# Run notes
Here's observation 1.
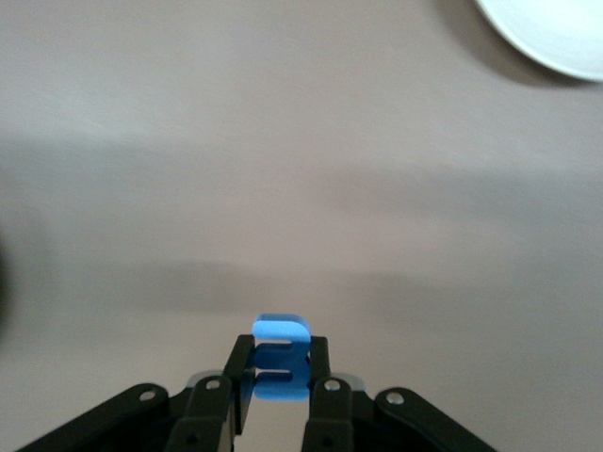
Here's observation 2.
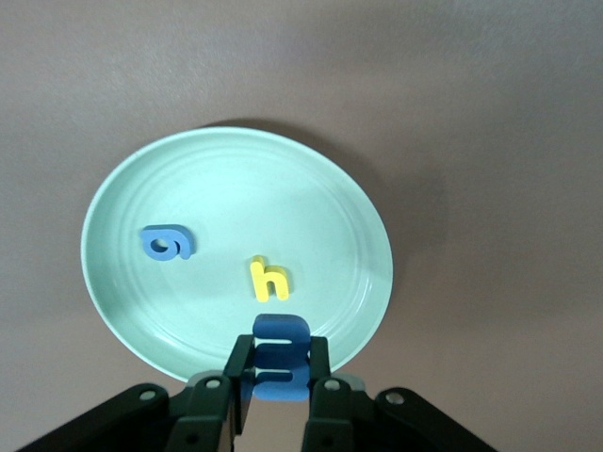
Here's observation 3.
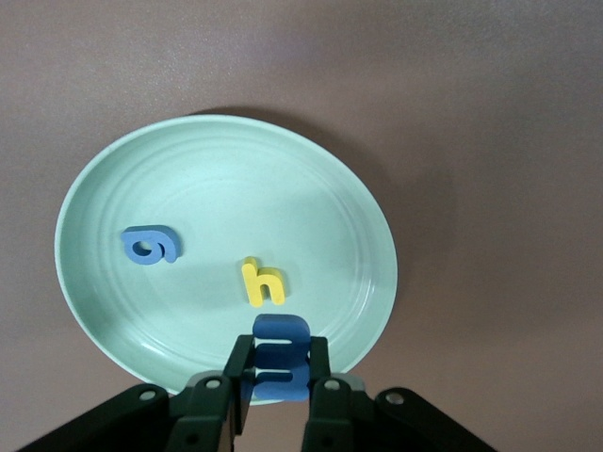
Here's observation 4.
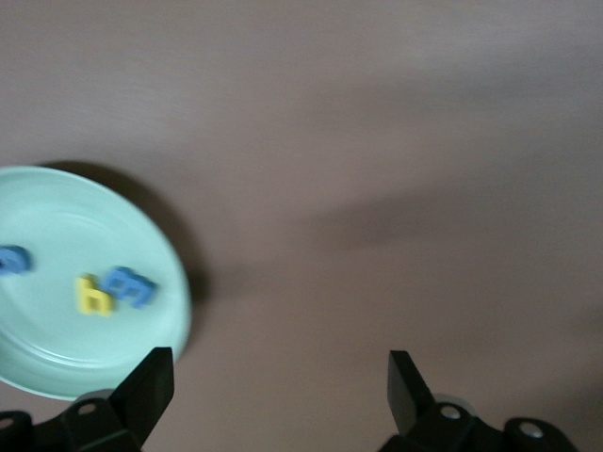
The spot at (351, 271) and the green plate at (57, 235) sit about 23.7cm from each other.
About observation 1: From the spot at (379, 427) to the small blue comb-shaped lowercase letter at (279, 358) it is 5.2cm.
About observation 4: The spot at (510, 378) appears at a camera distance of 33.9cm.
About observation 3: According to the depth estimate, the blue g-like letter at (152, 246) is 22.2cm from the camera.
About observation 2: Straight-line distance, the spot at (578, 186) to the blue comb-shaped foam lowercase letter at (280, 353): 22.3cm.
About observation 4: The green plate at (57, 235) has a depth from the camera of 28.5cm.
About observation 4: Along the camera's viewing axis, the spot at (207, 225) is 28.8cm out.
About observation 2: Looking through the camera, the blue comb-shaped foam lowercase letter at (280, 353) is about 14.6cm away.
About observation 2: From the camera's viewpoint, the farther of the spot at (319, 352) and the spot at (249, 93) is the spot at (249, 93).
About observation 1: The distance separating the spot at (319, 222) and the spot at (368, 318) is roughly 7.9cm.
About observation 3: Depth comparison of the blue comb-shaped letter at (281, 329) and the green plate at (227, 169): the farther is the green plate.
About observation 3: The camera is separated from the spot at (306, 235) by 22.6cm.
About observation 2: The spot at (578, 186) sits 23.6cm from the camera.
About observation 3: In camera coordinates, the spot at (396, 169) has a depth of 21.4cm.
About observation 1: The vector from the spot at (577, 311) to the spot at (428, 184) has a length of 14.7cm.
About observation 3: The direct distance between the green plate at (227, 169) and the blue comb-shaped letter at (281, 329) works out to 10.2cm.
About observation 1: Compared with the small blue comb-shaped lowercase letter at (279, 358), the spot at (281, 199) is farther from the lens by 10.0cm.
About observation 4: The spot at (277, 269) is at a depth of 30.1cm.
